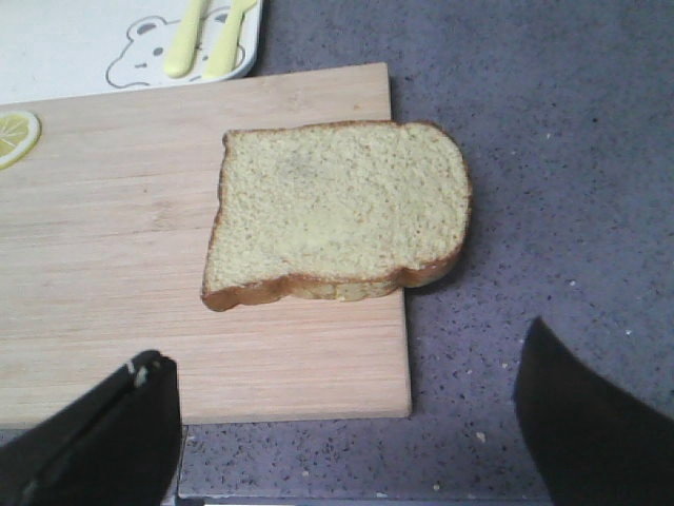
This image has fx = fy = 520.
Where would you grab the yellow lemon, its left or right side, to pull it in toward the middle of the image?
Answer: Right
To come at the yellow lemon from its side facing away from the gripper, should you approach it from its left or right, in the camera's view?
Answer: Left
